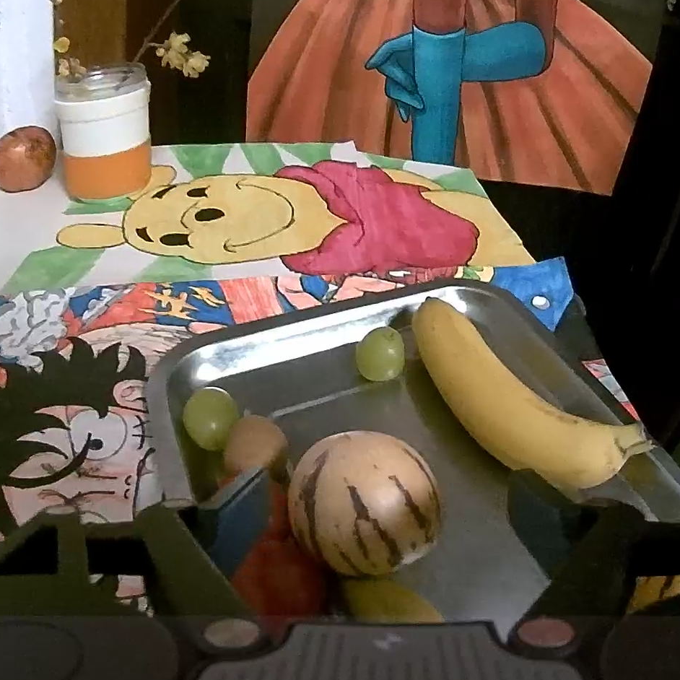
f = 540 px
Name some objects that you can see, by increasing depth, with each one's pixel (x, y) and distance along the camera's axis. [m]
1. yellow banana: [368, 600], 0.156 m
2. red tomato: [276, 579], 0.157 m
3. striped pepino melon: [362, 503], 0.158 m
4. green grape: [208, 416], 0.213 m
5. yellow banana: [509, 421], 0.215 m
6. green grape: [380, 356], 0.253 m
7. glass jar: [102, 112], 0.345 m
8. Winnie the Pooh drawing: [328, 216], 0.406 m

